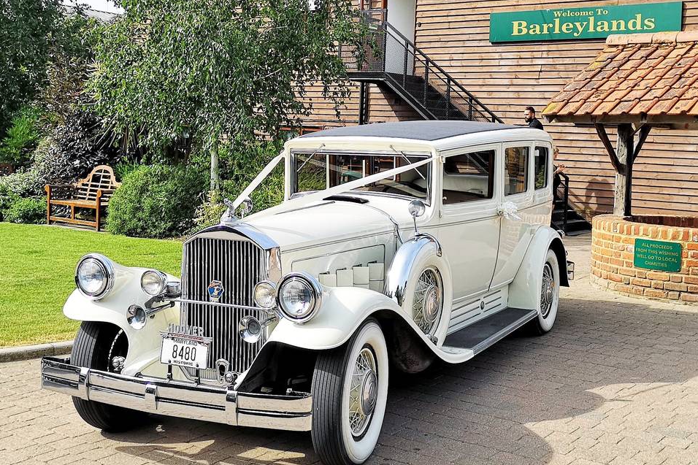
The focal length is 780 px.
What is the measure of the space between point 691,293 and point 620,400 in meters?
3.84

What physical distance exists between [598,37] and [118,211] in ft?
31.6

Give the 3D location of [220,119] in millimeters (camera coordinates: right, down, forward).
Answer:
(-1979, -1748, 12015)

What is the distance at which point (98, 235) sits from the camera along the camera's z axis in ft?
43.4

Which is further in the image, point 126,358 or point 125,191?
point 125,191

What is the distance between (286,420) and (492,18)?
13845 millimetres

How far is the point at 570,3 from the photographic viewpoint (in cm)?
1533

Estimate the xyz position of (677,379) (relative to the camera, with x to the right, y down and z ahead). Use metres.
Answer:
(2.54, 1.13, 6.02)

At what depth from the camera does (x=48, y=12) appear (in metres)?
20.9

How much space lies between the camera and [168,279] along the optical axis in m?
4.88

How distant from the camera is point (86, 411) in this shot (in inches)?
183

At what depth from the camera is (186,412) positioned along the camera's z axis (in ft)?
13.4

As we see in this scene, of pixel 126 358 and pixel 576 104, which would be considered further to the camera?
pixel 576 104

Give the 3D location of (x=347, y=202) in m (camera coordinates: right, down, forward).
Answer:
(-0.01, -0.23, 5.86)

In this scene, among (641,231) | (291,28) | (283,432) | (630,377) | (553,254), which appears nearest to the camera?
(283,432)

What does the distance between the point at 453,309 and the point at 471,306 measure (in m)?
0.39

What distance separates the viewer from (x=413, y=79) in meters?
17.1

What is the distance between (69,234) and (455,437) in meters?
10.1

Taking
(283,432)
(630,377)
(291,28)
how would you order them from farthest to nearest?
(291,28)
(630,377)
(283,432)

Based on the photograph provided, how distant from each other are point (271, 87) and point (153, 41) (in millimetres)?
2028

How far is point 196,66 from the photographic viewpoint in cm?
1168

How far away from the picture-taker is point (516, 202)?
695 centimetres

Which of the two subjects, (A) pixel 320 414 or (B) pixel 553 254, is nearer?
(A) pixel 320 414
